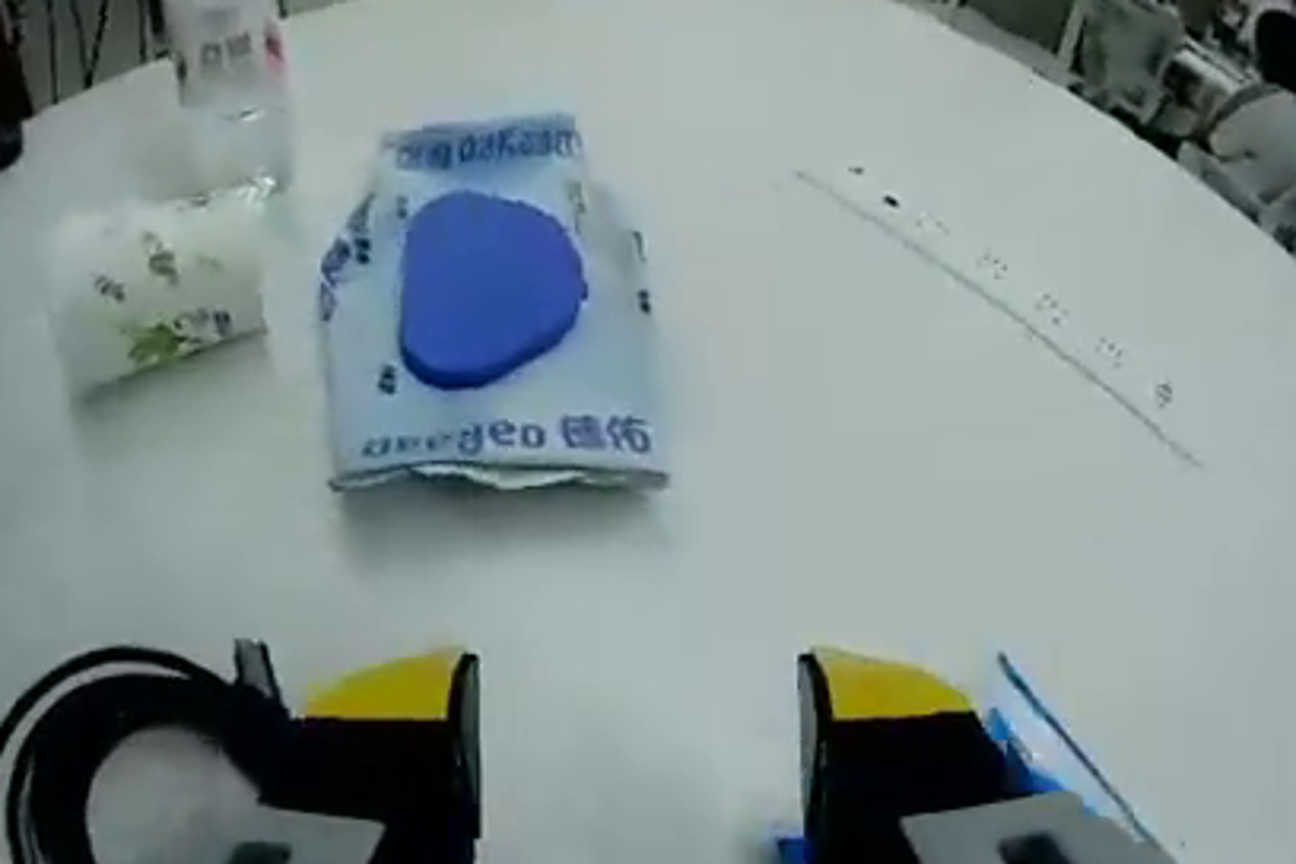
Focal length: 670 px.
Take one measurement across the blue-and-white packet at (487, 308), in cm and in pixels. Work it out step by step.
Physical span ≈ 12.8 cm
Endpoints: (323, 321), (649, 296)
Apparent span = sqrt((649 - 323)^2 + (321 - 296)^2) = 327 px
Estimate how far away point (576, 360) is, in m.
0.24
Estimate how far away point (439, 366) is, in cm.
22.9
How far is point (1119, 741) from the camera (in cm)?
16.2
